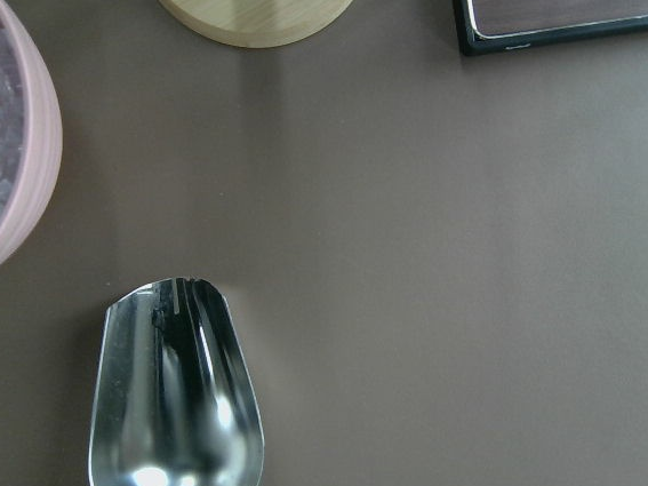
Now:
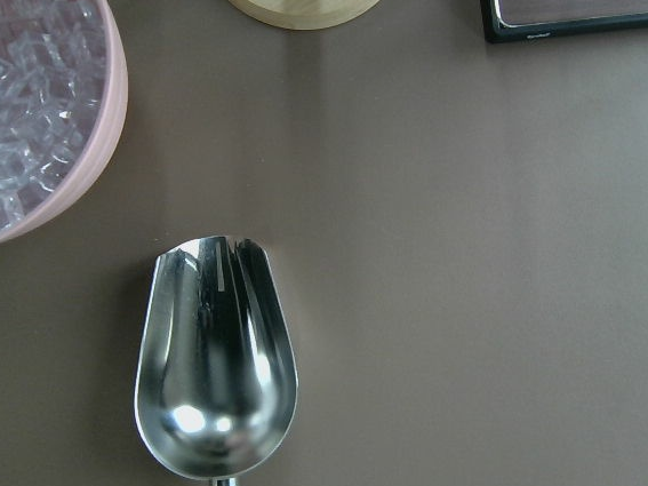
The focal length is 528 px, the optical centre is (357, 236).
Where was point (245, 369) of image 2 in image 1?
[208, 423]
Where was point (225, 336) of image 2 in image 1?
[186, 387]
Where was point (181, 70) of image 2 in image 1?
[127, 97]
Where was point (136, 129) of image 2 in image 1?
[81, 164]
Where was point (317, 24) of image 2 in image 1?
[274, 42]
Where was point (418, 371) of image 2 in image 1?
[397, 413]
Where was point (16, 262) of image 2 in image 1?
out of view
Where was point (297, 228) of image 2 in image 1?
[261, 265]
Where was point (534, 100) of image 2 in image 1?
[514, 116]
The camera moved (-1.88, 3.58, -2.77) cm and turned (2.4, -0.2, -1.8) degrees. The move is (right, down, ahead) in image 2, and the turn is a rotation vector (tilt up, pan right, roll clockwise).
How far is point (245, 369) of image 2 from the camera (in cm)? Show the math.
In image 1: (208, 423)
Lens distortion: small
Corrected for the turn = (208, 423) rotated by (-2.4, 0.2, 1.8) degrees = (201, 443)
Parallax in y = 443 - 369 = 74 px
Pixels from centre = 443 - 236 = 207 px
Depth = (focal length * move down - pixels from centre * move ahead) / parallax = (528 * 3.58 - 207 * (-2.77)) / 74 = (1890.24 - (-573.39)) / 74 = 2463.63 / 74 = 33.3 cm
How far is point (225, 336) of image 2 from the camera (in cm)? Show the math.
In image 1: (186, 387)
Lens distortion: small
Corrected for the turn = (186, 387) rotated by (-2.4, 0.2, 1.8) degrees = (181, 406)
Parallax in y = 406 - 336 = 70 px
Pixels from centre = 406 - 236 = 170 px
Depth = (focal length * move down - pixels from centre * move ahead) / parallax = (528 * 3.58 - 170 * (-2.77)) / 70 = (1890.24 - (-470.9)) / 70 = 2361.14 / 70 = 33.7 cm
